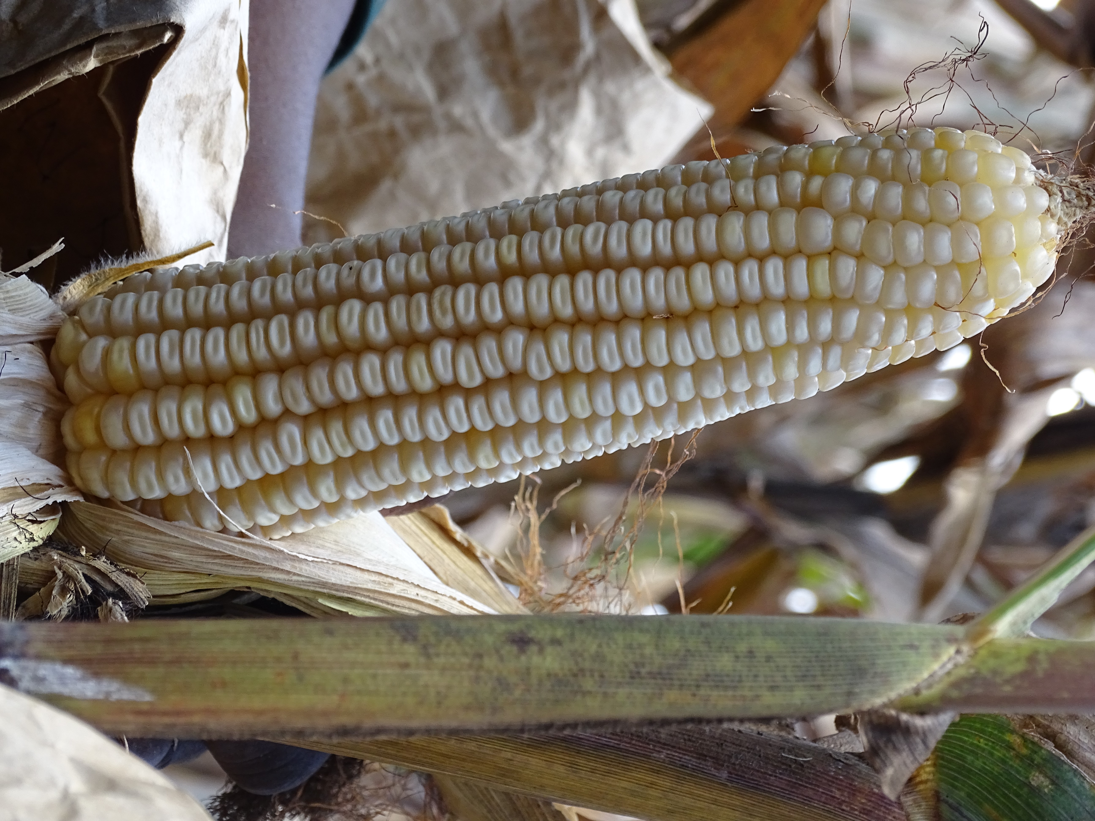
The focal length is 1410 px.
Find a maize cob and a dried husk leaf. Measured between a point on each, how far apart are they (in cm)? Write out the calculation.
Maize cob: at (541, 327), depth ≈ 24.1 cm
Dried husk leaf: at (281, 564), depth ≈ 25.0 cm
Difference in the image plane ≈ 6.2 cm
Depth difference = 25.0 - 24.1 = 0.9 cm
Distance = sqrt(difference in the image plane^2 + depth difference^2) = sqrt(6.2^2 + 0.9^2) = 6.3 cm
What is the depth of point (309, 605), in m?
0.258
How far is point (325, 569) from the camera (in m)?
0.253
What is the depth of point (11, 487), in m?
0.235
